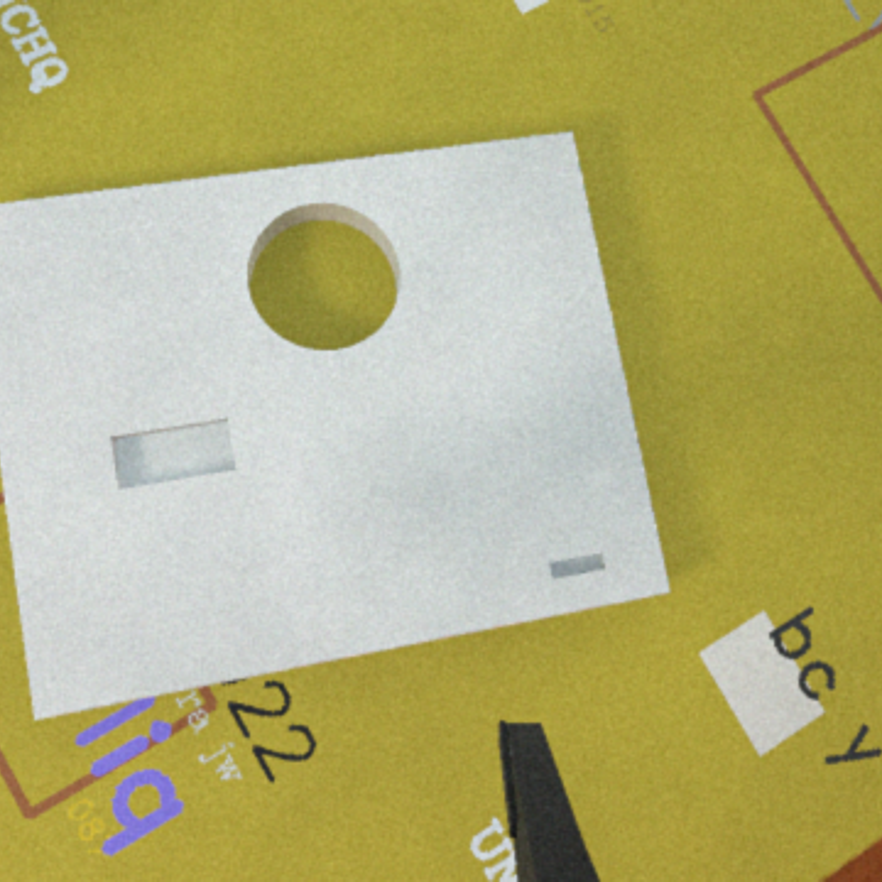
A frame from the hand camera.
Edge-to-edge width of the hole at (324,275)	3.9 centimeters
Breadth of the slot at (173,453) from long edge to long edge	1.3 centimeters
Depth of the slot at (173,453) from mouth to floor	0.5 centimeters
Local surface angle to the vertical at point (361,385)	90 degrees
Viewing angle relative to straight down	11 degrees
